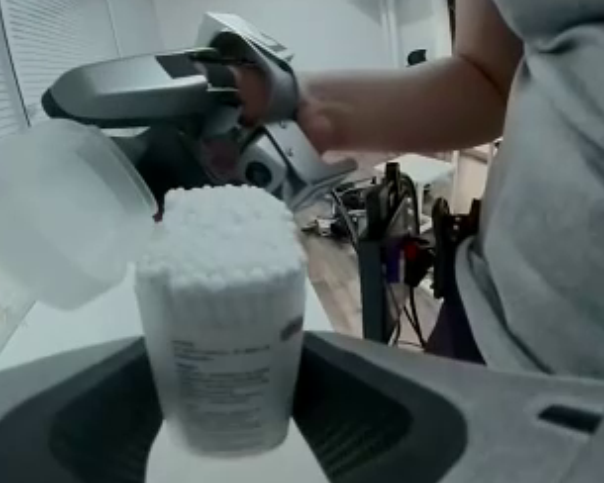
Question: Need depth of the surface at x=169, y=32 from the camera. Use centimetres. Round it.
Answer: I'd say 309 centimetres.

Question: Depth reading at the surface at x=341, y=248, in centimetres? Round it.
Answer: 229 centimetres from the camera.

Question: Which sits closer to the camera, the surface at x=191, y=280 or the surface at x=228, y=34, in this frame?
Answer: The surface at x=191, y=280 is closer to the camera.

Question: From where this photo was taken, how far away is the surface at x=131, y=369, in centimetres? Round it.
Answer: About 8 centimetres.

Question: Estimate the real-world distance between the surface at x=228, y=34 and the surface at x=341, y=248. Use centimetres. Round it.
Answer: Approximately 216 centimetres.

Question: Based on this photo, what's the distance between the surface at x=191, y=280 and the surface at x=16, y=58, in centimetres? Round it.
Answer: Somewhere around 92 centimetres.

Question: Need depth of the surface at x=343, y=446 from the camera. Use centimetres. Round it.
Answer: Around 9 centimetres.

